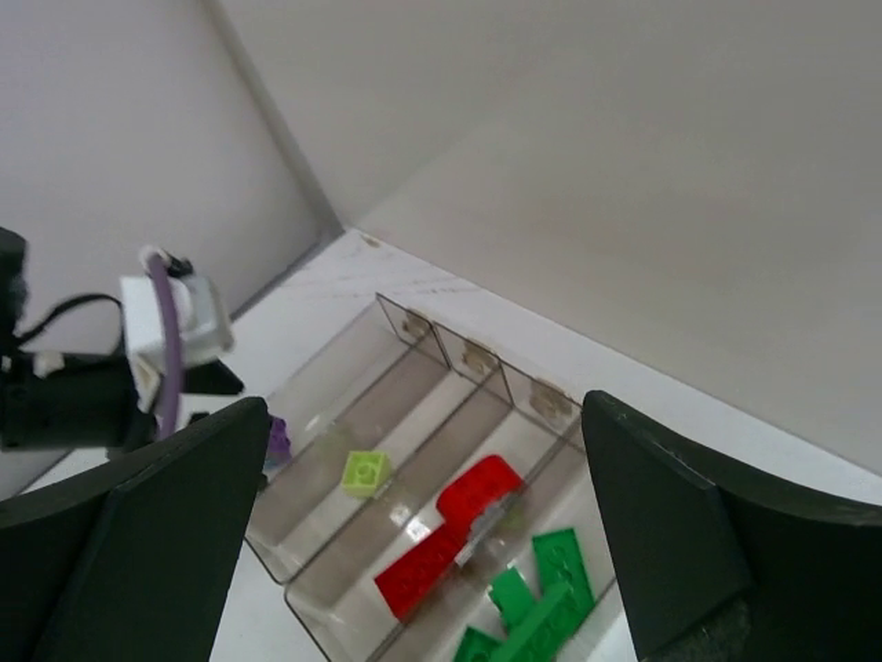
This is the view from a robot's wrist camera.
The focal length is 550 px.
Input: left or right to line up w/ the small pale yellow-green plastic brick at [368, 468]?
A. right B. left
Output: B.
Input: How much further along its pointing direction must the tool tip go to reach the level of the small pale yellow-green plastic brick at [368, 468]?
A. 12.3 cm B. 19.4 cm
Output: A.
